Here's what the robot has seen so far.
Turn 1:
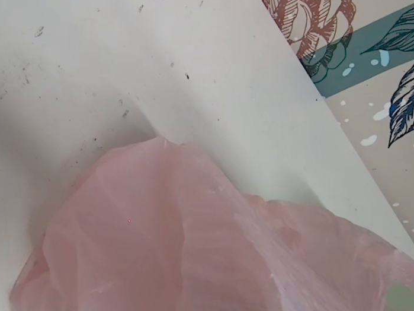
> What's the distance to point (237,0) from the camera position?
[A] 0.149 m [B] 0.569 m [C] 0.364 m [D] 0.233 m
B
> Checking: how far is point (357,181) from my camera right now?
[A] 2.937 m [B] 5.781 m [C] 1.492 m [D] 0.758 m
D
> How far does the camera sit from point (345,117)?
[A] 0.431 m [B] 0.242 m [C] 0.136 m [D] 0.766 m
D
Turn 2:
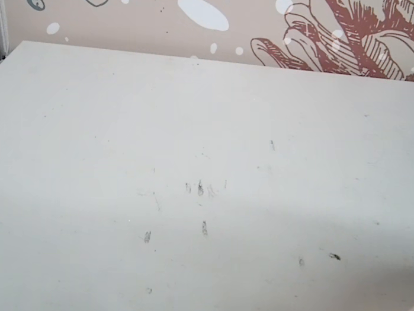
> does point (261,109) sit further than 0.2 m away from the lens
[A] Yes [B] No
A
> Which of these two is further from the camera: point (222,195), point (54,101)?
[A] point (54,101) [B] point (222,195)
A
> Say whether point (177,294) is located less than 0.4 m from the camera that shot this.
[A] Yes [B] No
A
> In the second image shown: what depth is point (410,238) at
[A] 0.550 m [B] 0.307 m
B
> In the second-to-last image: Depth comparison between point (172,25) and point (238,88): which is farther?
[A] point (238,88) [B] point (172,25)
A
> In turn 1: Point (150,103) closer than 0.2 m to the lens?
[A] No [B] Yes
A
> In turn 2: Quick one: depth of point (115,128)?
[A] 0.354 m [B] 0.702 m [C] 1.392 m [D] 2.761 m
A
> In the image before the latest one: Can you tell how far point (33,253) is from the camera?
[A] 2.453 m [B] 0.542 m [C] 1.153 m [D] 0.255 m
D
